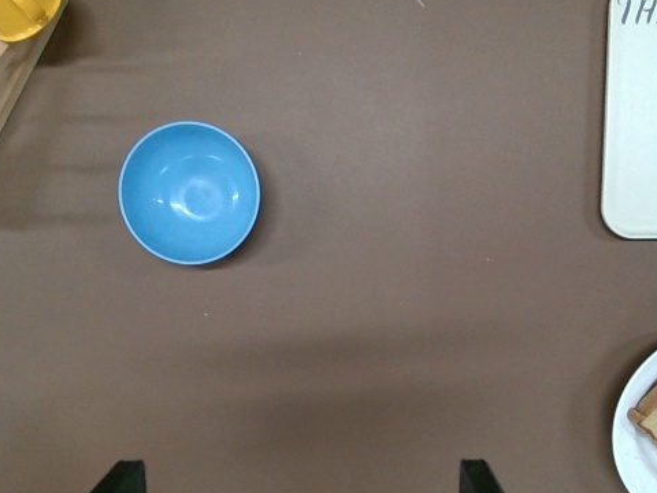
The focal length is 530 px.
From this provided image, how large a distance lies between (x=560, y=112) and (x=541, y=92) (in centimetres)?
2.9

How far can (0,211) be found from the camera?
56.6 centimetres

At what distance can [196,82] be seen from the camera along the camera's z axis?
1.821ft

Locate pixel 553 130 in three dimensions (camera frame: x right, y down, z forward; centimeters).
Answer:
(23.2, -11.9, 54.7)

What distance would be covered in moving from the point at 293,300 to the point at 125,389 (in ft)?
0.681

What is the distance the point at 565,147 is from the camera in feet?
1.794

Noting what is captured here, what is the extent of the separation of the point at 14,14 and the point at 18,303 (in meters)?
0.286

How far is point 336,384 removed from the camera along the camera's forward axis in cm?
56.2

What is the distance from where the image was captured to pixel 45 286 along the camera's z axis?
1.862 ft

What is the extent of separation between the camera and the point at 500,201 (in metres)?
0.551

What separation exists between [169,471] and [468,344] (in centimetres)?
35.4

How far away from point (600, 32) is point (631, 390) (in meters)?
0.367

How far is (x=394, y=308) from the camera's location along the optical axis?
0.557m

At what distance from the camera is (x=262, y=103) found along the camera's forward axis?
1.817 feet

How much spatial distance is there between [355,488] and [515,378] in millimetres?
210

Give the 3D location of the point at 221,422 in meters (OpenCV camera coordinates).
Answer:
(-0.116, 0.191, 0.567)

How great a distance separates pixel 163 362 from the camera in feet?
1.859

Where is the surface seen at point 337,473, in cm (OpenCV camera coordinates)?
(1.0, 24.7, 56.5)
